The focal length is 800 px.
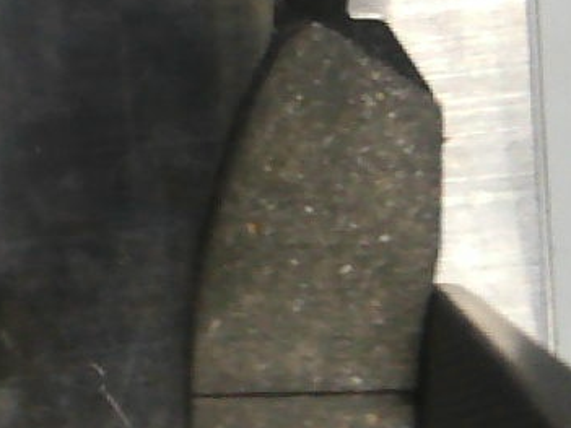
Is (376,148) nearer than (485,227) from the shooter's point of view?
Yes

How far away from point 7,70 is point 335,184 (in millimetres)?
56

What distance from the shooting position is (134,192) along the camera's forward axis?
131mm

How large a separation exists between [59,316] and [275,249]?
0.133ft

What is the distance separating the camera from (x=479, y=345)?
4.15 inches

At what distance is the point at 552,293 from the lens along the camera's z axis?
0.553 feet

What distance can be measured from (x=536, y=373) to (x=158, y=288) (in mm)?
62

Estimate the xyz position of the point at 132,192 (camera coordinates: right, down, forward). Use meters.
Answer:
(-0.025, -0.003, 0.131)

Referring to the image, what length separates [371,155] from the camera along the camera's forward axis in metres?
0.12

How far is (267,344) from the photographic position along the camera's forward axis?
12.0 cm

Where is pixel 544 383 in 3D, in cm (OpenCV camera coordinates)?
(2.8, 1.8, 9.5)

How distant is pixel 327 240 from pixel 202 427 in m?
0.03

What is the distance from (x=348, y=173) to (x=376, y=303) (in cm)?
2.0

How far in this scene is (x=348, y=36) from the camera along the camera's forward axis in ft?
0.39

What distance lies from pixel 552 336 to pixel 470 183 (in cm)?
4.1

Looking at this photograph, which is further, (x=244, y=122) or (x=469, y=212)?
(x=469, y=212)

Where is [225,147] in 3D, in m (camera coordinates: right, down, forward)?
(-0.010, -0.011, 0.127)

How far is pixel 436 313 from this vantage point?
0.388ft

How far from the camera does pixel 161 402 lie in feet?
0.45

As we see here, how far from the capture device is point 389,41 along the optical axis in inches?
4.91

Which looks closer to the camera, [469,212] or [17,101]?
[17,101]
